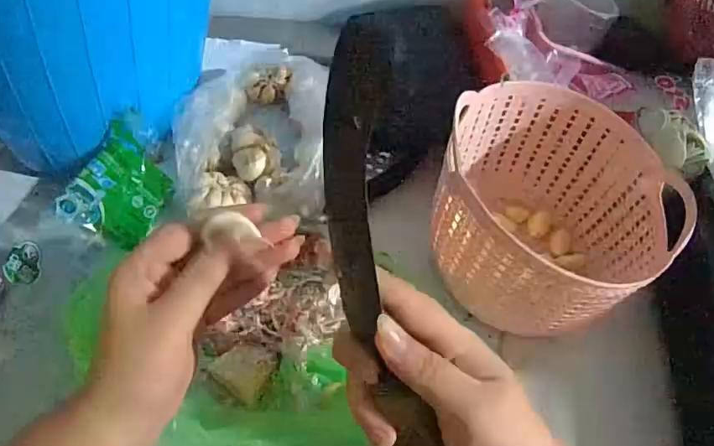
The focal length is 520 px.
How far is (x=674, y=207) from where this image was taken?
0.340 m

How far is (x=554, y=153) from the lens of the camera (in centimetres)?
43.5

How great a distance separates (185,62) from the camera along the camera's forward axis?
0.406 meters

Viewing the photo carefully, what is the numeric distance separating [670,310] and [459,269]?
215 mm

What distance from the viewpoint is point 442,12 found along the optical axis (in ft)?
1.652

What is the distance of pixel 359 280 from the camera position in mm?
233

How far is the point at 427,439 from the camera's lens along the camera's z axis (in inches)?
10.04

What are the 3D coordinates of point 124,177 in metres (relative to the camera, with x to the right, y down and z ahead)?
(-0.185, -0.041, 0.384)

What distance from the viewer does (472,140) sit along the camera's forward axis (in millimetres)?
414

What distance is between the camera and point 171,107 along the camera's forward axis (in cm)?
40.8

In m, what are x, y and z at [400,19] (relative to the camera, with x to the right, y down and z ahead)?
(0.045, -0.218, 0.518)

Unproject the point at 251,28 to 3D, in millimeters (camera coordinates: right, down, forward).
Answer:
(-130, -245, 601)

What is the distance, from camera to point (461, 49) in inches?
19.01
